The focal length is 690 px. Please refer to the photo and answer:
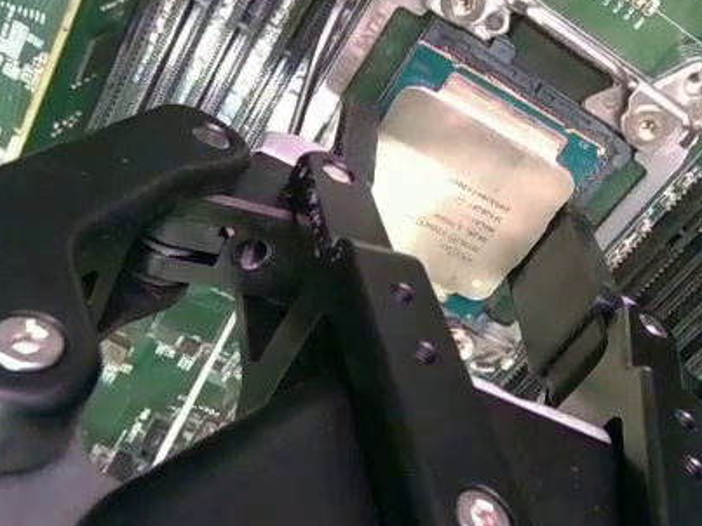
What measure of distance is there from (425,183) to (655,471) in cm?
7.8

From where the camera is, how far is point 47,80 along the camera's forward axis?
0.119 meters

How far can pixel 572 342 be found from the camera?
12.5cm

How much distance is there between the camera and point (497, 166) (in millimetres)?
139

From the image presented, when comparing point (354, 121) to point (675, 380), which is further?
point (354, 121)

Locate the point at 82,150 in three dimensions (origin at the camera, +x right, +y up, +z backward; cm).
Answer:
(-3.4, 1.4, -8.9)

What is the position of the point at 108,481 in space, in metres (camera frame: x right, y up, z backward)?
(-0.022, -0.020, -0.066)

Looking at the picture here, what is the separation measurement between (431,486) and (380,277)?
0.030m

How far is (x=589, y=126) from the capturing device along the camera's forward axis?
0.467 ft

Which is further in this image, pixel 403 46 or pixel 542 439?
pixel 403 46

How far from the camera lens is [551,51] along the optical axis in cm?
13.7

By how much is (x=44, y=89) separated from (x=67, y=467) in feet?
0.255

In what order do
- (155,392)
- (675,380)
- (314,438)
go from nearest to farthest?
(314,438) → (675,380) → (155,392)

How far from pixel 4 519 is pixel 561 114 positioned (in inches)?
4.77

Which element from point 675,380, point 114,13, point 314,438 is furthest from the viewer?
point 114,13

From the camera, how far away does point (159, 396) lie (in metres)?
0.205

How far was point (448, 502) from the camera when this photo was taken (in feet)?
0.202

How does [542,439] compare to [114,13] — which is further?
[114,13]

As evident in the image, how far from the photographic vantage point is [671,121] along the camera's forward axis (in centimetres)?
13.8

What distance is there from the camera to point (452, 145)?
0.453 feet

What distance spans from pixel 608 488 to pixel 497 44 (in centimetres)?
9.0

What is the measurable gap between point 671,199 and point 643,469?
91 mm

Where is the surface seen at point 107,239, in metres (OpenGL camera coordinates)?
(-0.028, 0.003, -0.083)
